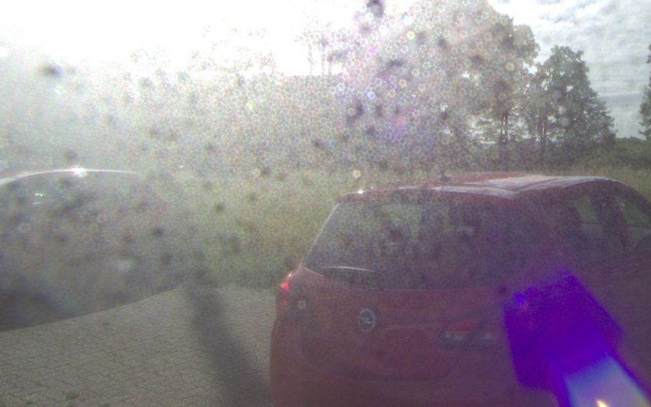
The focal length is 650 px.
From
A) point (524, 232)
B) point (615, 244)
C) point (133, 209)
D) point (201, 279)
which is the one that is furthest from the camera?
point (133, 209)

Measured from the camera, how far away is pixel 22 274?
883cm

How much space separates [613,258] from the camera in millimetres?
3295

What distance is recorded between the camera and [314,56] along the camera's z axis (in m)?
56.0

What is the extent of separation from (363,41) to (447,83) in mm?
12201

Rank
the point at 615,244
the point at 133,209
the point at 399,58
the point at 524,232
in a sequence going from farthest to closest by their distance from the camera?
1. the point at 399,58
2. the point at 133,209
3. the point at 615,244
4. the point at 524,232

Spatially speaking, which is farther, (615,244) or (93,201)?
(93,201)

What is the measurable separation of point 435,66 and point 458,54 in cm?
271

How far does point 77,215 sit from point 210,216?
5.07 metres

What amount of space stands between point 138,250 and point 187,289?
5.34ft

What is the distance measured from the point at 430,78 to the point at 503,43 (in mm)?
6387

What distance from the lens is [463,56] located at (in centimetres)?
5793

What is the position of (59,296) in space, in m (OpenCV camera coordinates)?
(-3.06, 1.04, 8.48)

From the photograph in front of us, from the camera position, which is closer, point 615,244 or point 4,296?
point 615,244

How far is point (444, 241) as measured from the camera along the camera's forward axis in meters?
4.19

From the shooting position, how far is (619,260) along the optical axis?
3.38 meters

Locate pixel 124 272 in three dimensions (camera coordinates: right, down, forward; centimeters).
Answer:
(-283, 94, 1016)

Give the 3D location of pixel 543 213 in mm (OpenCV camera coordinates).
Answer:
(1006, 47, 2867)

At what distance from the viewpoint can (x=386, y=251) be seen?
343 centimetres

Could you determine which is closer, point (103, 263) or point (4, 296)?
point (4, 296)

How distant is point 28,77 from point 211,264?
254ft

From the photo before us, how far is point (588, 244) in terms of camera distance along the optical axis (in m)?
3.13

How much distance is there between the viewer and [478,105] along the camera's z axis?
5046 centimetres
